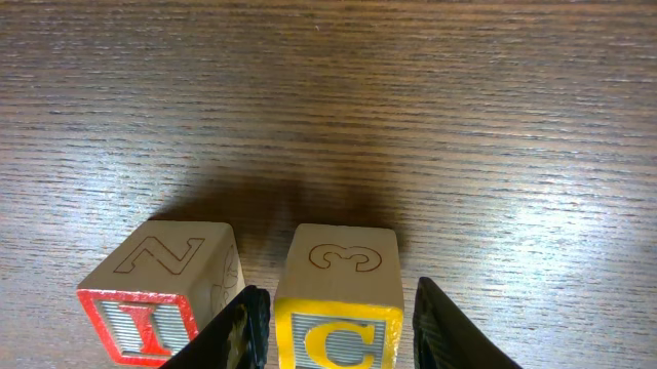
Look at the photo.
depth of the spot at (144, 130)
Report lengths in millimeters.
94

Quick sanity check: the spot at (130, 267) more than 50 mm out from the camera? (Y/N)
Y

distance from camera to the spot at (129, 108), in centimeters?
9.1

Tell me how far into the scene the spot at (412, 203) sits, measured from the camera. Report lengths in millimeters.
95

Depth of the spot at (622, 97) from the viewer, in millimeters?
76

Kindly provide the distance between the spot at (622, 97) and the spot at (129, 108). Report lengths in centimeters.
12.3

